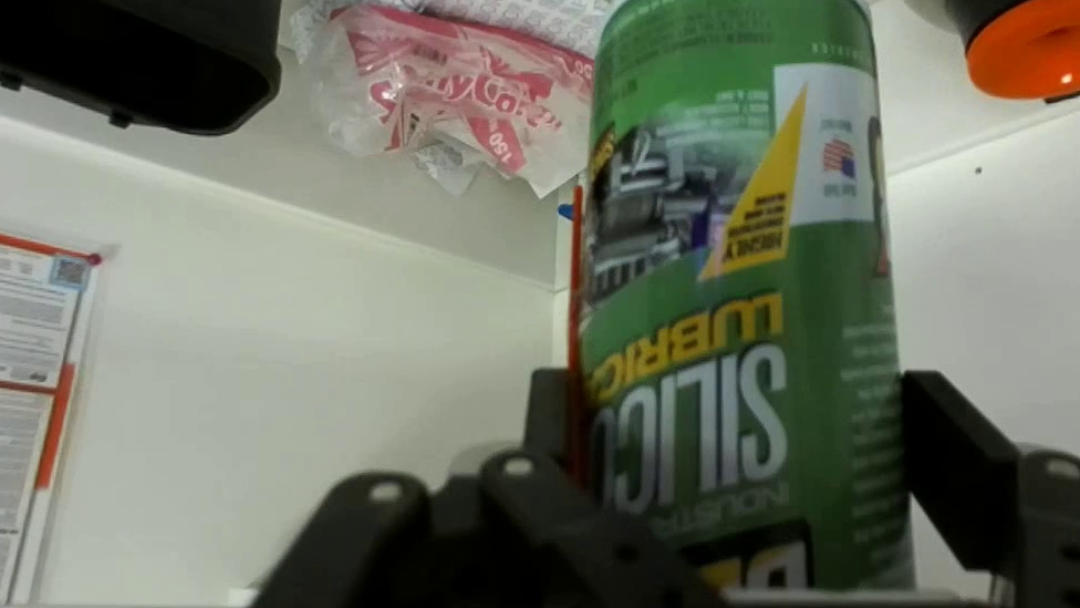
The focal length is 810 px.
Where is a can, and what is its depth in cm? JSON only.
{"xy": [740, 368], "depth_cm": 13.5}
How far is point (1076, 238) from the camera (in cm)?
52.2
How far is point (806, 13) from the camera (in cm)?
16.1
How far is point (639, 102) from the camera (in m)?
0.161
